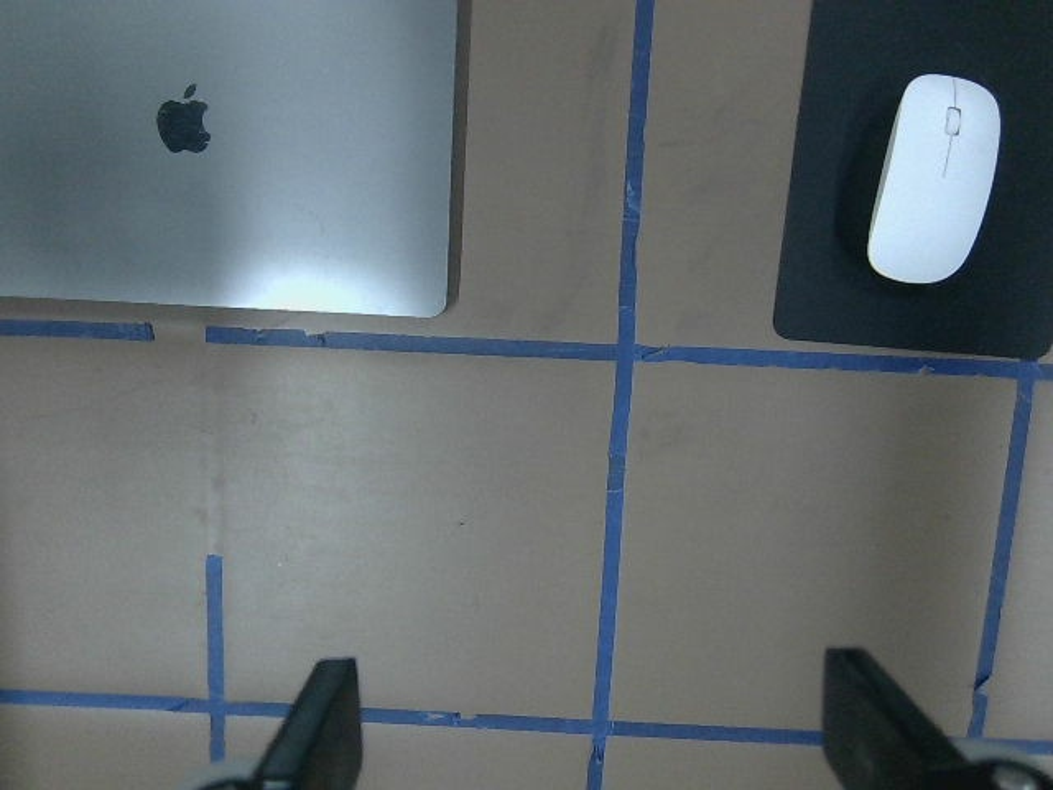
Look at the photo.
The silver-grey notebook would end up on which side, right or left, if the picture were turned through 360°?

Left.

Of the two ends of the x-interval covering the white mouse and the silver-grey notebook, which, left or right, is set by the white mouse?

Right.

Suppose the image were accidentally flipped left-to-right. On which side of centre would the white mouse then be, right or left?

Left.

